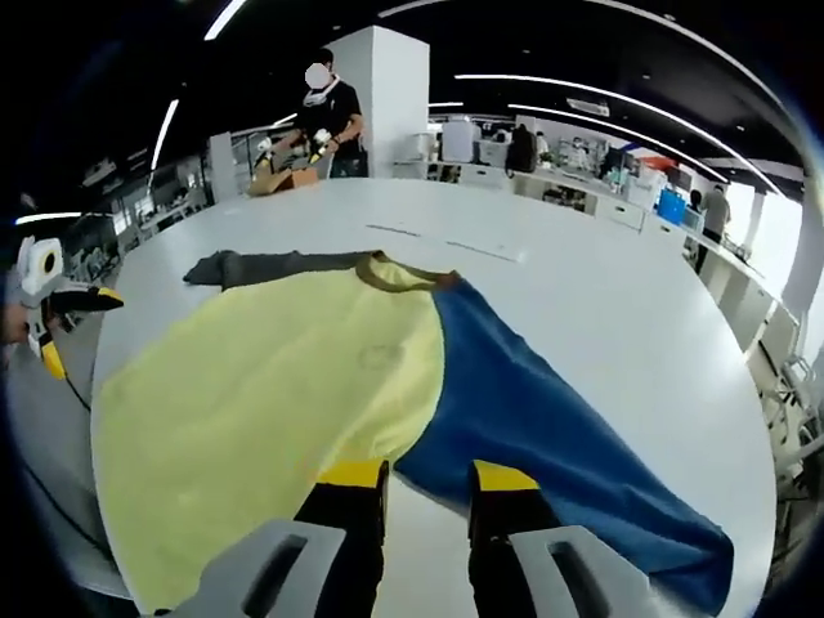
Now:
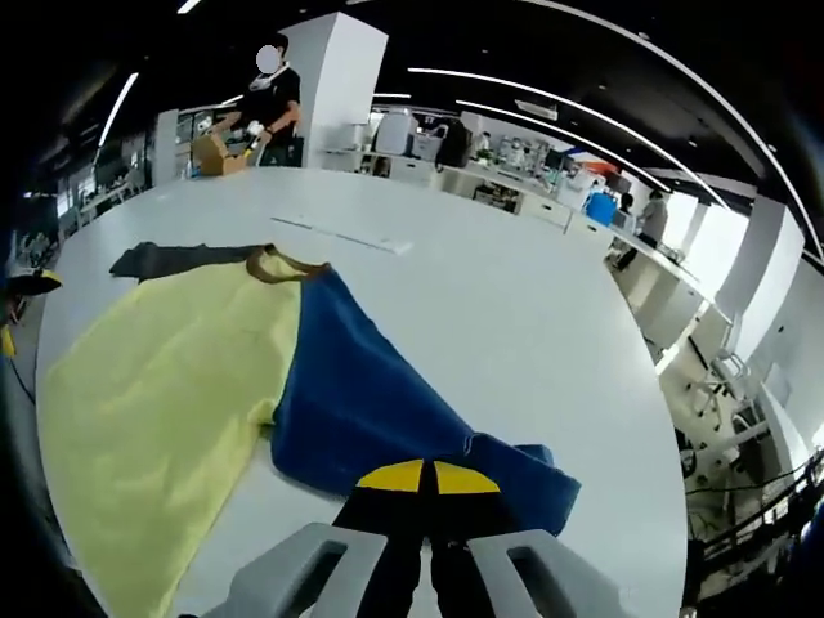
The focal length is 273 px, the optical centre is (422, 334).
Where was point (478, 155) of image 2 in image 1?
[541, 158]
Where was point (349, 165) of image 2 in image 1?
[417, 175]
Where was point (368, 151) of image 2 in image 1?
[435, 160]
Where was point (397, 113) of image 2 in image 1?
[458, 121]
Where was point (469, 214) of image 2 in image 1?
[561, 219]
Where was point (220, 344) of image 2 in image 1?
[346, 362]
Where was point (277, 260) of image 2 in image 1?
[393, 267]
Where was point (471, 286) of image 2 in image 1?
[594, 296]
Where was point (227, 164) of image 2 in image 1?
[296, 177]
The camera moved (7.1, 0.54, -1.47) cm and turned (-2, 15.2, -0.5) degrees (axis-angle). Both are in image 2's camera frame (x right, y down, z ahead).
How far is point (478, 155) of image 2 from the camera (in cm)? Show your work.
Same point in image 1: (541, 158)
Lens distortion: too large to triangulate
Estimated depth ≈ 423.6 cm
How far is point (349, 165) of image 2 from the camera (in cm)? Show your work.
Same point in image 1: (417, 175)
Lens distortion: too large to triangulate
Estimated depth ≈ 251.1 cm
